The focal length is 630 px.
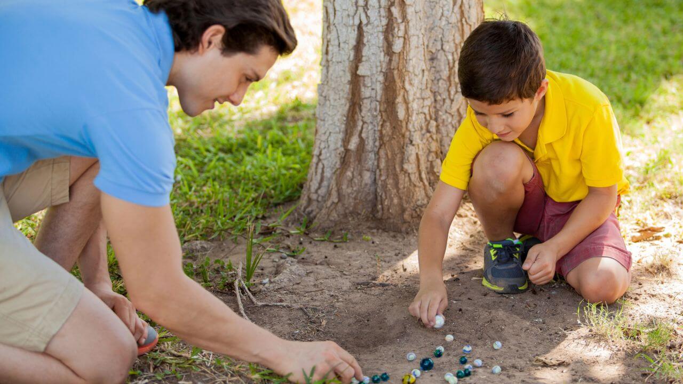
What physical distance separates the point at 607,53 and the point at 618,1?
172cm

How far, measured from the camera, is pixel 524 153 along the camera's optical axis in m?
2.76

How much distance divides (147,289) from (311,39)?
4635 millimetres

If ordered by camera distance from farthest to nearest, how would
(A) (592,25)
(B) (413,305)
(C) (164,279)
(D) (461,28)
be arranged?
(A) (592,25), (D) (461,28), (B) (413,305), (C) (164,279)

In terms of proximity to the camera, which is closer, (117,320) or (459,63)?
(117,320)

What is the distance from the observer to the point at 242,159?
432 cm

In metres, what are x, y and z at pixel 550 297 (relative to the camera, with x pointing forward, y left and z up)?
(2.77, -0.92, -0.47)

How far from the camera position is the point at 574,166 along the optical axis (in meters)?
2.74

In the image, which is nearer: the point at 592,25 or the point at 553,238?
the point at 553,238

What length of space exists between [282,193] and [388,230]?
2.49 feet

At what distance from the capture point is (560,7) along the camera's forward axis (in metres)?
6.99

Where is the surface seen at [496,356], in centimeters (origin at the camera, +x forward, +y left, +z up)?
(238, -59, -62)

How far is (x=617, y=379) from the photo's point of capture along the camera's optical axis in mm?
2193

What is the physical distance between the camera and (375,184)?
341 cm

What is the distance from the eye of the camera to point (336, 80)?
329cm

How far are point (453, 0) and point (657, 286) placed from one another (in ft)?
5.69

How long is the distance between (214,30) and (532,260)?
1638 millimetres

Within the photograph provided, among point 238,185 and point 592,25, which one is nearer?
point 238,185

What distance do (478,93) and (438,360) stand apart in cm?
104

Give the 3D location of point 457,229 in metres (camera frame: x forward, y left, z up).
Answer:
(3.42, -0.63, -0.20)

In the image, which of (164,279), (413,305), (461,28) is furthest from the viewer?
(461,28)

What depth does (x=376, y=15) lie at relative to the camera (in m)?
3.12

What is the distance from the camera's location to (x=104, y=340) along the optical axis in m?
2.01
